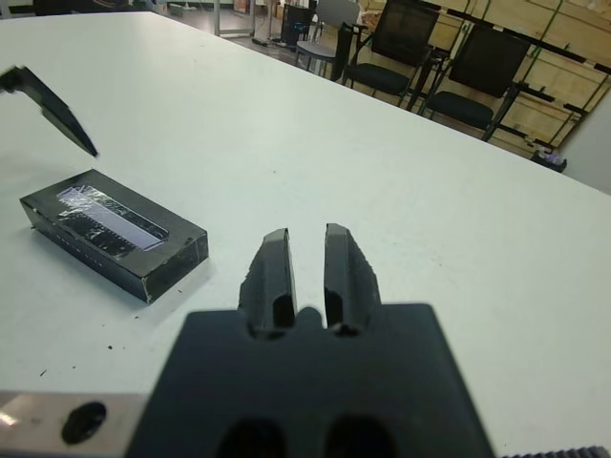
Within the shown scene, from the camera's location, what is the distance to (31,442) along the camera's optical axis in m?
0.114

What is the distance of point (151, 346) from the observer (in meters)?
0.161

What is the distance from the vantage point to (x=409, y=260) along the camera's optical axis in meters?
0.256

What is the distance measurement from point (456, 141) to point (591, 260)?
28.0 cm

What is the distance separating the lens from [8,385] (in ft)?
0.435

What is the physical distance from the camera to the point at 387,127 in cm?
48.3

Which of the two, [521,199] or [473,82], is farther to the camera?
[473,82]

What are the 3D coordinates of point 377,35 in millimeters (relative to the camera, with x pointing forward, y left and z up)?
(2214, -487, 1643)

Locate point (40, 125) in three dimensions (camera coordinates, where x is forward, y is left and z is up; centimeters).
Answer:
(29.0, 29.0, 12.6)

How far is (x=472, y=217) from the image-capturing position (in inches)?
12.97

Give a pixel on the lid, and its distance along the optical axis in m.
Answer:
(113, 220), 0.189 m

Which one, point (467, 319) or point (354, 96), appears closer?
point (467, 319)

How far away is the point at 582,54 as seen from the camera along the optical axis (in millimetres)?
1838

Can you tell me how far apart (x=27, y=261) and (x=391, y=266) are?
26.3 centimetres

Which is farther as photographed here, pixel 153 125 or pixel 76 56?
pixel 76 56

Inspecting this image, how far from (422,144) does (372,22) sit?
2457 millimetres

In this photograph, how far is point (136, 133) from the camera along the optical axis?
1.030 feet

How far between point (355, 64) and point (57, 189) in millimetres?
2499
